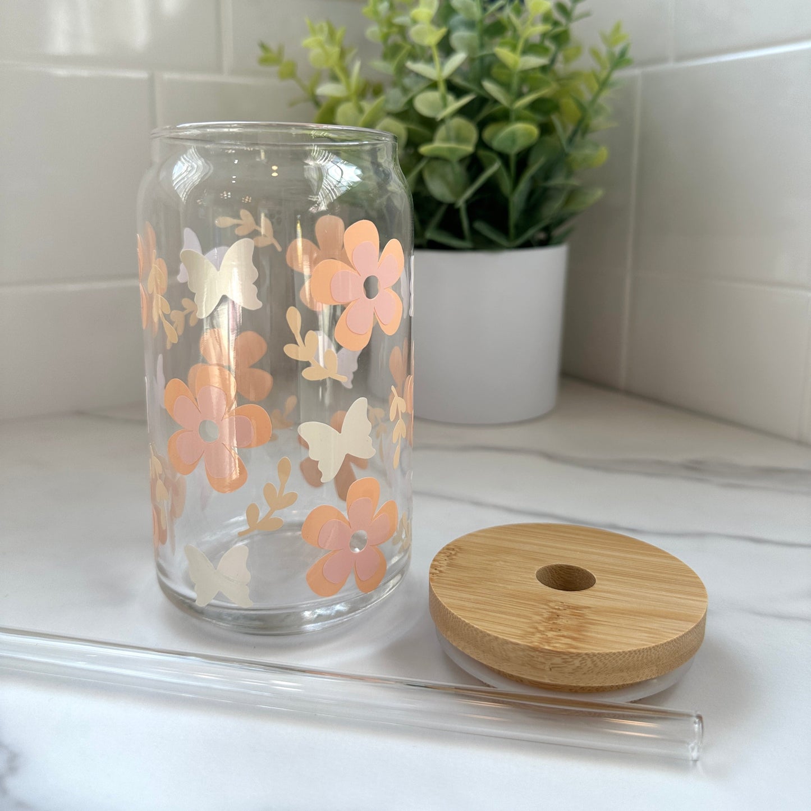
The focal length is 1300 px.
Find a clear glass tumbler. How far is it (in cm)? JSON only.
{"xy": [276, 371], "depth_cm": 34.8}
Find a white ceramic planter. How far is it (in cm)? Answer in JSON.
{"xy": [488, 333], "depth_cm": 50.2}
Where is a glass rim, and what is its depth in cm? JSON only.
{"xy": [271, 128], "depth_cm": 34.1}
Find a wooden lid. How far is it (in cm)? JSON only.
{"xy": [567, 604], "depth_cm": 33.2}
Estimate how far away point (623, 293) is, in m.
0.560
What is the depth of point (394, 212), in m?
0.355
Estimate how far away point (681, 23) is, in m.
0.505
